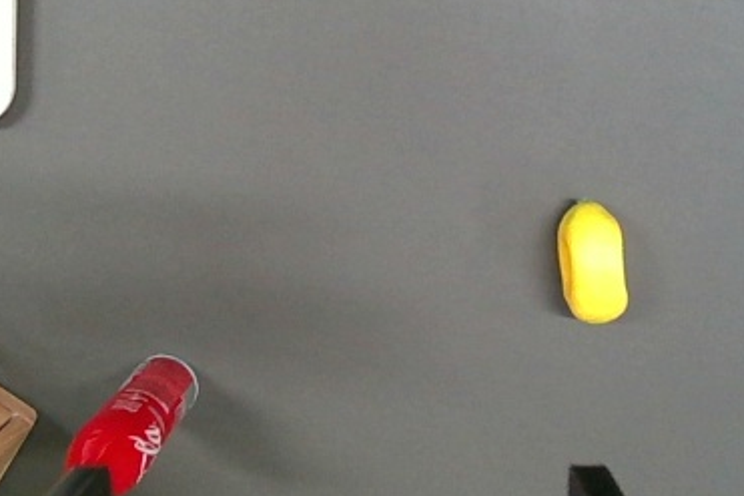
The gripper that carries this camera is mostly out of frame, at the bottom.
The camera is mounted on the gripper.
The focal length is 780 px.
fingertip-to-bottle distance: 15.9 inches
